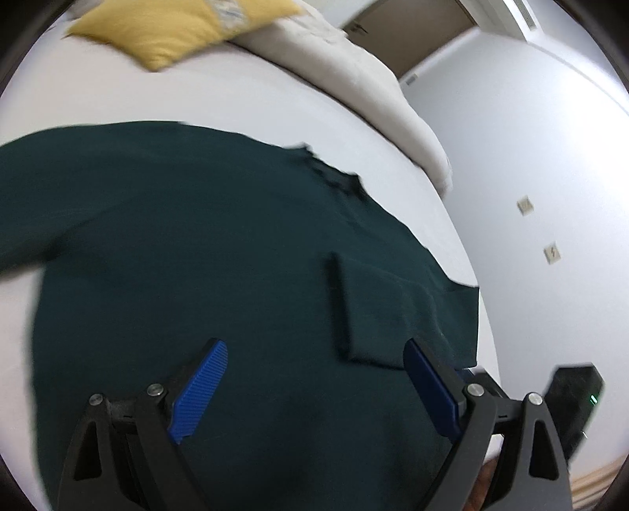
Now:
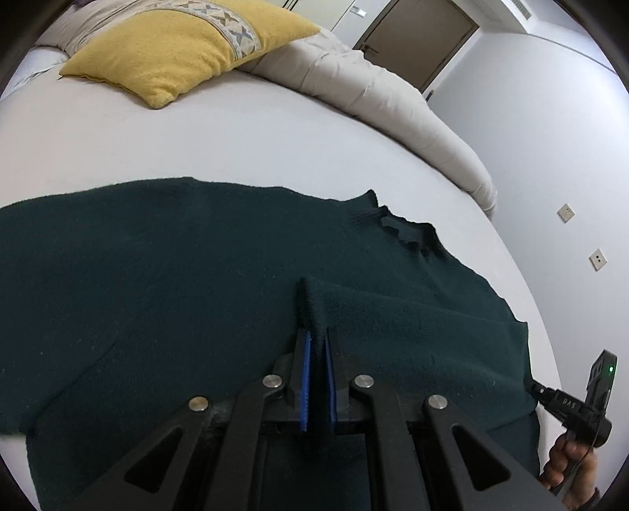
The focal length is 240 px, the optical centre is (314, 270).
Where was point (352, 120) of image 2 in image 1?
[321, 93]
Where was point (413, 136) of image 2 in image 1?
[374, 113]
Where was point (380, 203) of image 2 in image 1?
[321, 158]
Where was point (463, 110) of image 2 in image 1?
[442, 98]
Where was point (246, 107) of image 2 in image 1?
[226, 76]
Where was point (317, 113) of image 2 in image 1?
[287, 84]
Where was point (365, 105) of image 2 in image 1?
[333, 82]
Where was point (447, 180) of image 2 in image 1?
[402, 154]
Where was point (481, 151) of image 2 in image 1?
[452, 138]
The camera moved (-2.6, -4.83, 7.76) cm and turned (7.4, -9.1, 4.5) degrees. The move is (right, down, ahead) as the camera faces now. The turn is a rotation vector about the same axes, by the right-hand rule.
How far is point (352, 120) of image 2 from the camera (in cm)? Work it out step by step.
Same point in image 1: (321, 93)
Lens distortion: too large to triangulate
Estimated depth ~ 48.7 cm
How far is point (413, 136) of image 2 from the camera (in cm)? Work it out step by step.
Same point in image 1: (374, 113)
Lens distortion: too large to triangulate
Estimated depth ~ 52.7 cm
